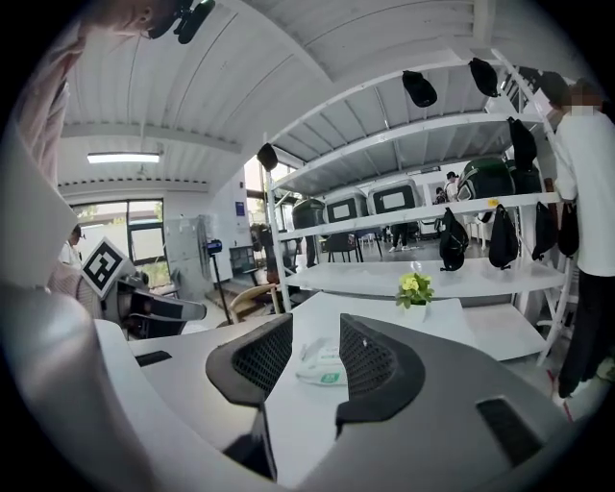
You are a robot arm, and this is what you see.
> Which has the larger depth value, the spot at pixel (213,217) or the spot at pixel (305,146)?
The more distant is the spot at pixel (213,217).
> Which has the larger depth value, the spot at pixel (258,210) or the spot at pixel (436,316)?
The more distant is the spot at pixel (258,210).
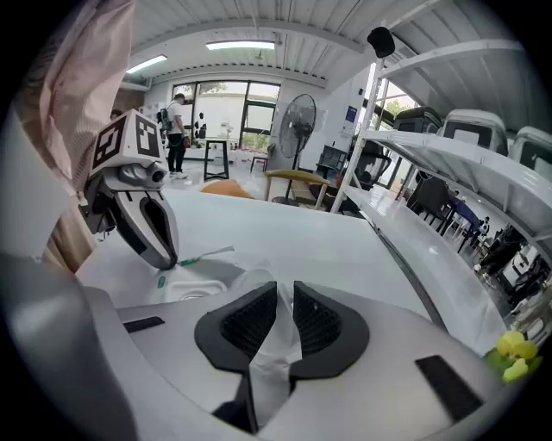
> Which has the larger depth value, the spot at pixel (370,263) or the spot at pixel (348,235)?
The more distant is the spot at pixel (348,235).
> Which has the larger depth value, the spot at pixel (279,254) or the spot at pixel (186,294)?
The more distant is the spot at pixel (279,254).
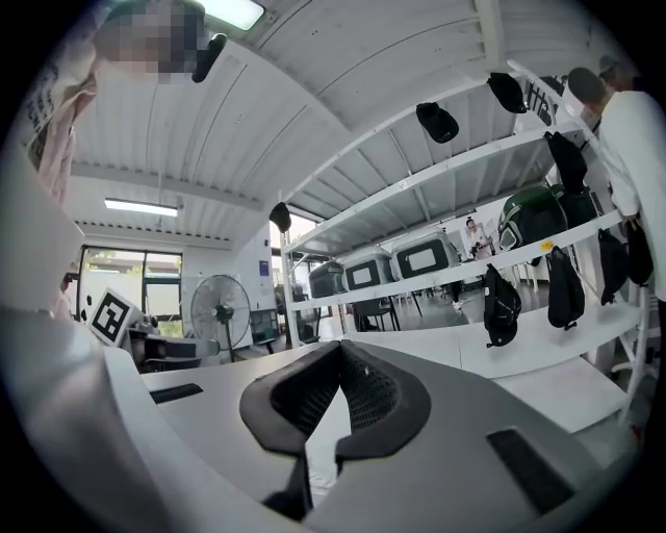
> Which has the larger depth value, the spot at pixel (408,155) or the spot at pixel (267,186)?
The more distant is the spot at pixel (267,186).
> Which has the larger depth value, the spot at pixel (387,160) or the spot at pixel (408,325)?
The more distant is the spot at pixel (408,325).
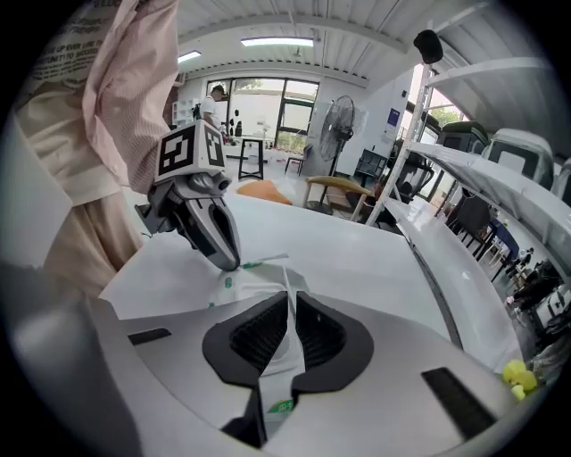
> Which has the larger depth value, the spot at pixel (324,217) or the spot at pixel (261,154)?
The more distant is the spot at pixel (261,154).
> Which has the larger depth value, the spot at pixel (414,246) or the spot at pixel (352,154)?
The more distant is the spot at pixel (352,154).
